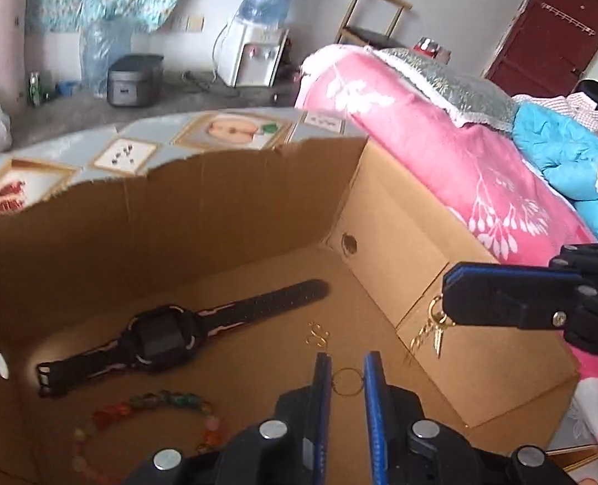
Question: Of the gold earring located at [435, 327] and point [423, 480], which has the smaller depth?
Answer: Comparing how far the gold earring located at [435, 327] and point [423, 480] are from the camera, the nearer is point [423, 480].

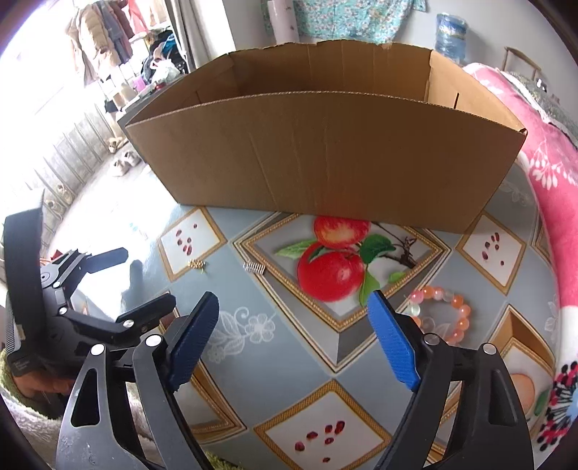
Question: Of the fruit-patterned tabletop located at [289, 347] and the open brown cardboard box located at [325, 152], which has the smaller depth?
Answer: Comparing how far the fruit-patterned tabletop located at [289, 347] and the open brown cardboard box located at [325, 152] are from the camera, the nearer is the open brown cardboard box.

